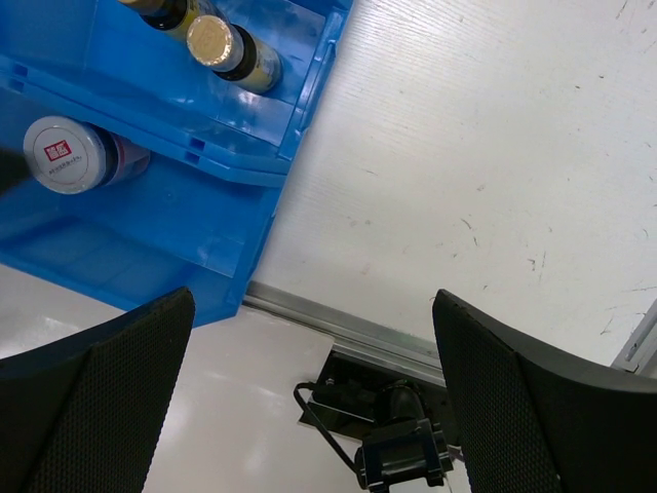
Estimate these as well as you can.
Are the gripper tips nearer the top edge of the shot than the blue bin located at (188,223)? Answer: No.
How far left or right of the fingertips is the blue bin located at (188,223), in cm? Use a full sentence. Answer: Relative to the jaws, the side-to-side position of the blue bin located at (188,223) is 14.4 cm to the left.
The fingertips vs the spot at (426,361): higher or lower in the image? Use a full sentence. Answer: The fingertips are higher in the image.
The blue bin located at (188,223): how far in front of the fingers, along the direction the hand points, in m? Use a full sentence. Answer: In the pointing direction, the distance still to close between the jaws and the blue bin located at (188,223) is 0.210 m.
